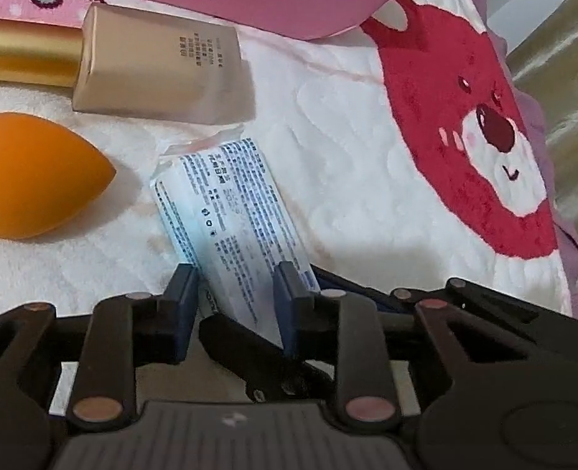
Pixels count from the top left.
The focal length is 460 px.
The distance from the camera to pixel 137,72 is 6.0 inches.
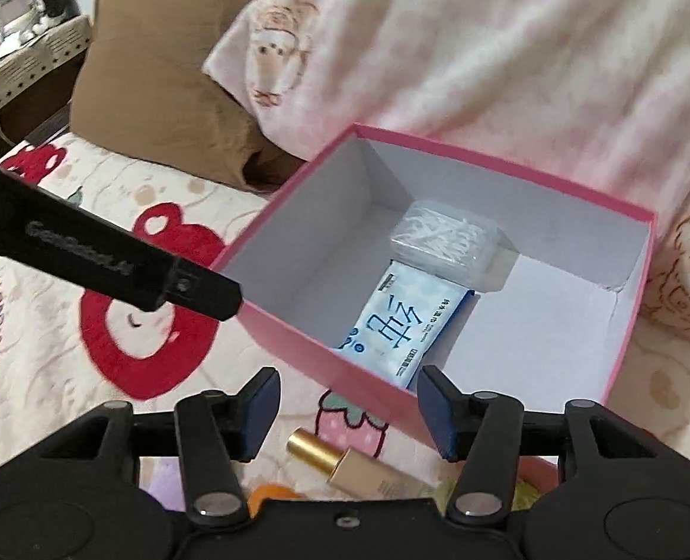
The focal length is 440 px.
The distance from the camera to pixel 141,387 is 15.5 inches.
